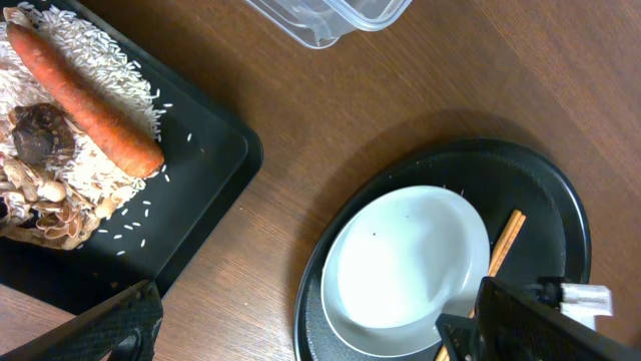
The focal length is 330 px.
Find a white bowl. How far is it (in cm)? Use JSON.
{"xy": [406, 269], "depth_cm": 34.5}
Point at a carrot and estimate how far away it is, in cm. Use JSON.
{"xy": [123, 141], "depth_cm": 22.5}
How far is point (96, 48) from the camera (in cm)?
23.2
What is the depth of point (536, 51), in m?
0.33
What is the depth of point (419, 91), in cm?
31.1
